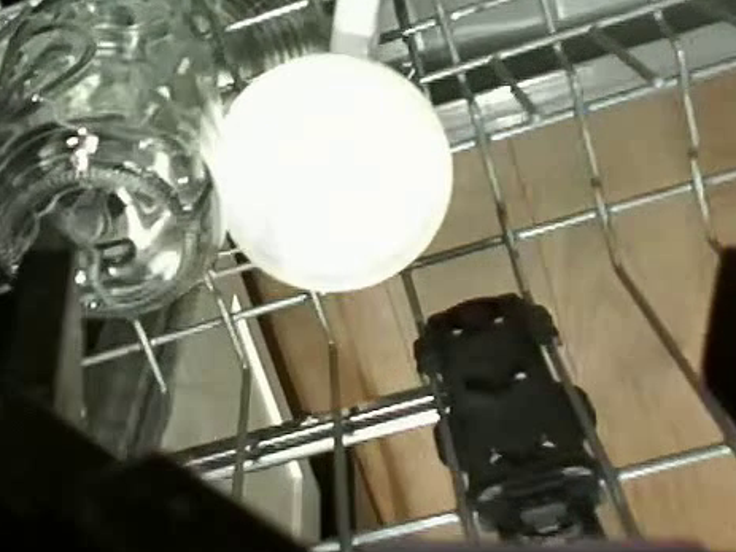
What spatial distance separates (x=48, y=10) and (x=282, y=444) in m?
0.213

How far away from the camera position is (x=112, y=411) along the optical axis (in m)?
0.564

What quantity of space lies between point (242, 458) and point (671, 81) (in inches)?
9.15

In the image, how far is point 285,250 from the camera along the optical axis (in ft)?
1.306

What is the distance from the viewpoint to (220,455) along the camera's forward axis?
50.8 centimetres

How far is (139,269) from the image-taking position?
1.104 ft

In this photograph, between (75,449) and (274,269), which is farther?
(274,269)

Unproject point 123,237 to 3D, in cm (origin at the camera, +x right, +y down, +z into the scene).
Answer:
(-7.1, -1.1, 33.2)

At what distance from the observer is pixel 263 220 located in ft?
1.301

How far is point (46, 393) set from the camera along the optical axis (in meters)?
0.122

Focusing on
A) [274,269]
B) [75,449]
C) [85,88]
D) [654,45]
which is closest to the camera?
[75,449]

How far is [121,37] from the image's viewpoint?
14.55 inches

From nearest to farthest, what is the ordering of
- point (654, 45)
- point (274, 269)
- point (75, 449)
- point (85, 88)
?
point (75, 449)
point (85, 88)
point (274, 269)
point (654, 45)

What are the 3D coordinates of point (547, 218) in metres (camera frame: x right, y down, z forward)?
(0.077, -0.026, 0.533)

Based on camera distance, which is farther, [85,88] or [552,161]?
[552,161]

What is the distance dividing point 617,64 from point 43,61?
0.815ft

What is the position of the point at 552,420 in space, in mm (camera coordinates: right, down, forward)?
(64, 51, 440)

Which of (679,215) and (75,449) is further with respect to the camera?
(679,215)

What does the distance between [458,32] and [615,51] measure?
0.062 metres

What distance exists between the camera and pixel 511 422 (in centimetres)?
44.7

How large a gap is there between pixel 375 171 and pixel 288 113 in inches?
1.38

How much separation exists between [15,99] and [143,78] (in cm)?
4.1

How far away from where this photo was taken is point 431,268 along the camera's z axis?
541mm
